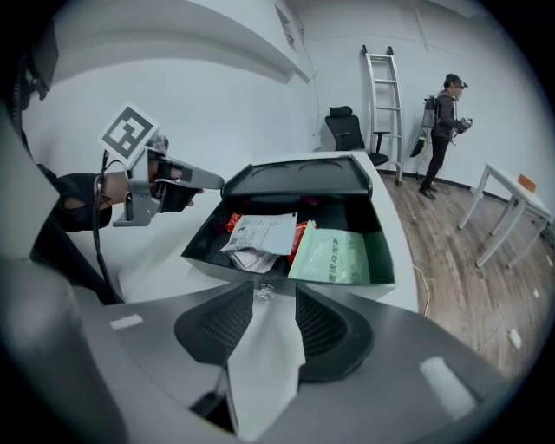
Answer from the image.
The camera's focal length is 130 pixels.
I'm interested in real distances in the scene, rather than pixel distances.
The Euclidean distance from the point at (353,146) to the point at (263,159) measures 155.5 cm.
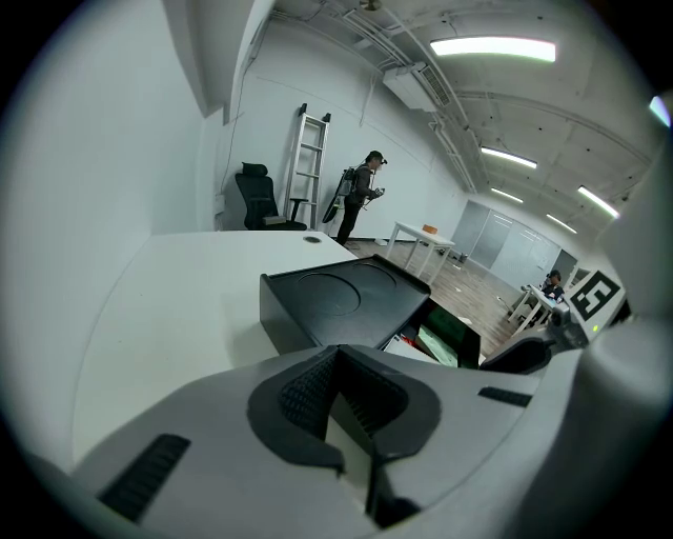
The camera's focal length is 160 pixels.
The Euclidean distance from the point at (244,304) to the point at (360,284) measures 18.7 cm.
